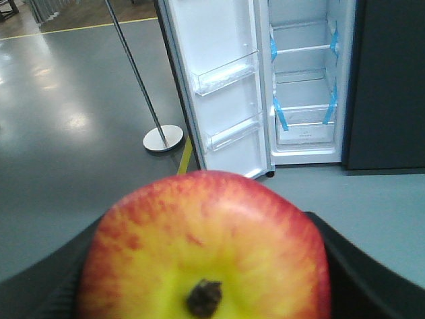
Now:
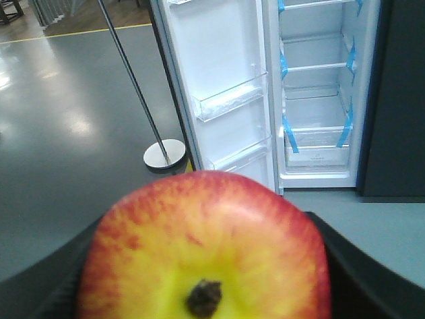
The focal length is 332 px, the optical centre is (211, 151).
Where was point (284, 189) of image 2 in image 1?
[275, 166]
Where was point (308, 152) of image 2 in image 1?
[297, 130]
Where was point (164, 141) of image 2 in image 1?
[162, 126]
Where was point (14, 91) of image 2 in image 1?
[13, 84]
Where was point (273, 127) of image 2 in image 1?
[264, 103]
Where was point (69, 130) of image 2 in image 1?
[67, 121]
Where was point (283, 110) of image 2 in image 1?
[274, 92]
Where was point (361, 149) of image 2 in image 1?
[345, 125]
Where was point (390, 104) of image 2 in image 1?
[369, 80]
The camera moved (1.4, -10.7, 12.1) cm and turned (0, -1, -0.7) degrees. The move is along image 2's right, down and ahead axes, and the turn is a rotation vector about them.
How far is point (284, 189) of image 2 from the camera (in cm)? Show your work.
Same point in image 1: (275, 166)
Lens distortion: small
With the camera's turn undone = (275, 166) rotated by (0, 1, 0.7) degrees = (281, 167)
Disparity in y = 167 - 189 = -22 px
Pixels from centre = 167 - 151 = 16 px
Depth = (focal length × move down - pixels from centre × move ahead) / disparity = (332 × (-10.7) - 16 × 12.1) / (-22) = (-3552.4 - 193.6) / (-22) = -3746 / (-22) = 170.3 cm
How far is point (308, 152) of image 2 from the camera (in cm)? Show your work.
Same point in image 1: (297, 130)
Lens distortion: small
With the camera's turn undone = (297, 130) rotated by (0, 1, 0.7) degrees = (303, 131)
Disparity in y = 131 - 152 = -21 px
Pixels from centre = 131 - 151 = -20 px
Depth = (focal length × move down - pixels from centre × move ahead) / disparity = (332 × (-10.7) - (-20) × 12.1) / (-21) = (-3552.4 - (-242)) / (-21) = -3310.4 / (-21) = 157.6 cm
